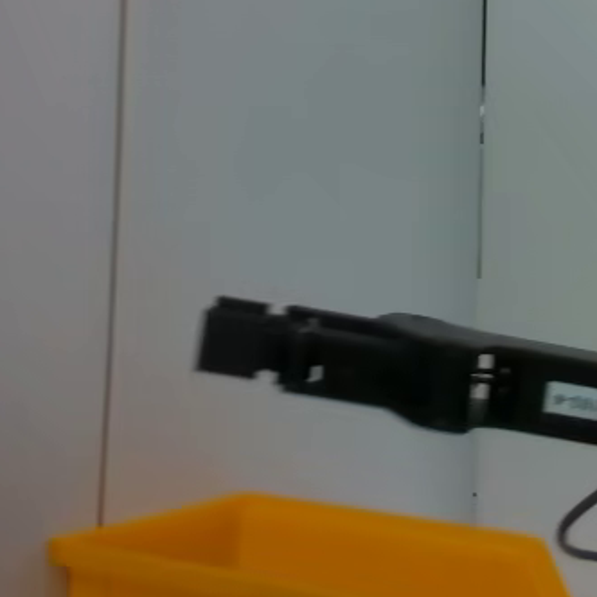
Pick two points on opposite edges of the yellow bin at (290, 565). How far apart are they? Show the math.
Physical size ≈ 22.5 cm
Edge pixels: (53, 559), (551, 559)
Size in pixels = 551 - 53 = 498 px
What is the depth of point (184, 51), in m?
0.580
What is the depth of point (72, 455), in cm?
50.7
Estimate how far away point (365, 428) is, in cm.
73.4
